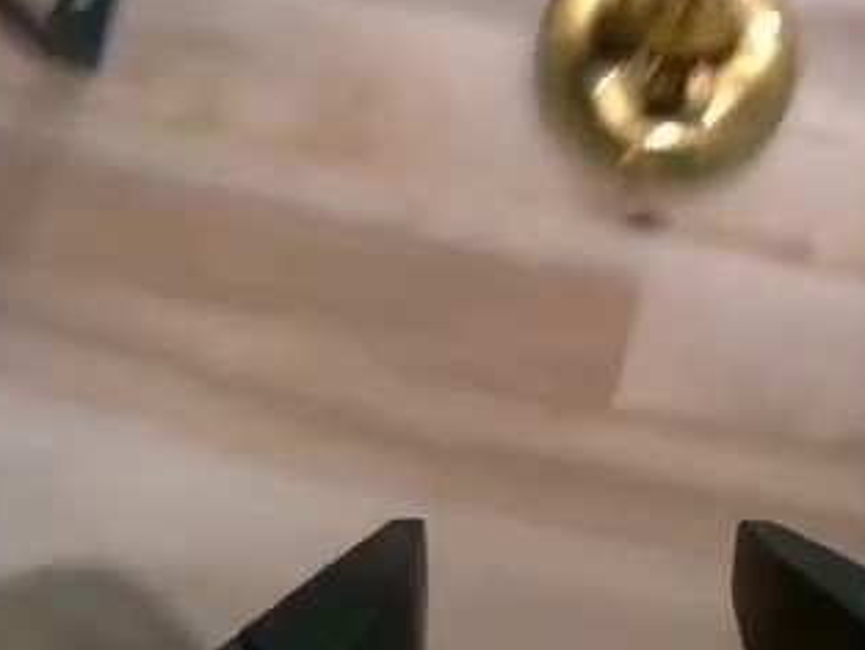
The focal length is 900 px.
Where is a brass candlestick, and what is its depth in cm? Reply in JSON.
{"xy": [670, 29], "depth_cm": 22.0}
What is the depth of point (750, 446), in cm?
22.6
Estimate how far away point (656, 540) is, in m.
0.22
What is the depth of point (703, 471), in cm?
22.5
